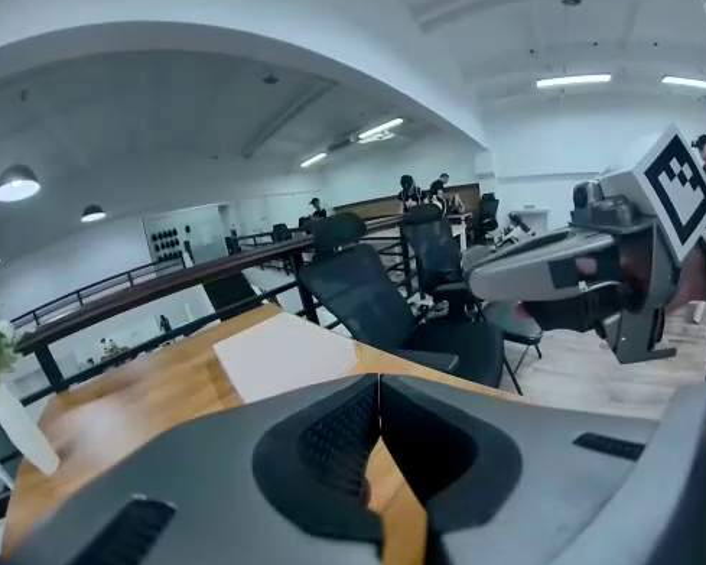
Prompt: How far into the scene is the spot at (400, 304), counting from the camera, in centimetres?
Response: 117.4 cm

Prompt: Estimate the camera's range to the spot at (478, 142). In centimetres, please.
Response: 331.8 cm

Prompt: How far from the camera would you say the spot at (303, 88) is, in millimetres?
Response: 3121 mm

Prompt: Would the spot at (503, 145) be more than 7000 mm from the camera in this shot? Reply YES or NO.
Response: NO

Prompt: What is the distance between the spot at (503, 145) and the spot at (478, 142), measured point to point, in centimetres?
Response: 101.5 cm

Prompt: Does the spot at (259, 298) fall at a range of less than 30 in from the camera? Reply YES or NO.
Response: NO

